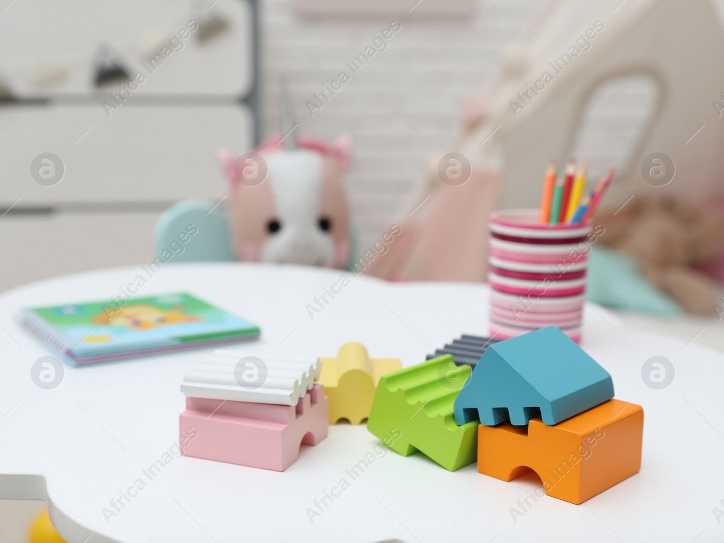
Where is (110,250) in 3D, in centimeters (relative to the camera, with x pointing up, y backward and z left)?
(7, -220, 80)

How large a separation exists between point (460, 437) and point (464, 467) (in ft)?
0.10

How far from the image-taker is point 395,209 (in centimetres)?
261

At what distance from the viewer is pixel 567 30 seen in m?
1.76

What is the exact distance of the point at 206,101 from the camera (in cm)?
216

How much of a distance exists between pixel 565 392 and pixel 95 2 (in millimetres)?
2032

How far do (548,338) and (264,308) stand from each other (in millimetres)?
502

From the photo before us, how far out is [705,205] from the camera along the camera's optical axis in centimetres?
196

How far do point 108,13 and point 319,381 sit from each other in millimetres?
1856

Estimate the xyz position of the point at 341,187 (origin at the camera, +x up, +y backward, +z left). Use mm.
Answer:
(180, -1486, 45)

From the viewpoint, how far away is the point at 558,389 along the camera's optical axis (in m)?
0.46

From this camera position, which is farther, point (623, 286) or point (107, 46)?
point (107, 46)

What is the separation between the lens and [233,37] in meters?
2.13

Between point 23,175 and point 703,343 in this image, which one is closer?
point 703,343

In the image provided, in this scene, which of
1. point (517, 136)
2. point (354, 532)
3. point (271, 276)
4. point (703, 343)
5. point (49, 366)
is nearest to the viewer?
point (354, 532)

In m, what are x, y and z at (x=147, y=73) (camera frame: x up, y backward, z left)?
(0.61, -2.13, 0.65)

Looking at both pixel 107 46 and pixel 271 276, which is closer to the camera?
pixel 271 276

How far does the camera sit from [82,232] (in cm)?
217

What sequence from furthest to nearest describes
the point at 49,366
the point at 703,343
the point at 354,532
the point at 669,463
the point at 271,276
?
the point at 703,343, the point at 271,276, the point at 49,366, the point at 669,463, the point at 354,532

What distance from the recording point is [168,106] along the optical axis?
2.16 meters

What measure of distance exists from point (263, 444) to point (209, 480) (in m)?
0.04

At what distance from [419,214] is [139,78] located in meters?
0.95

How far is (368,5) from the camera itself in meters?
2.42
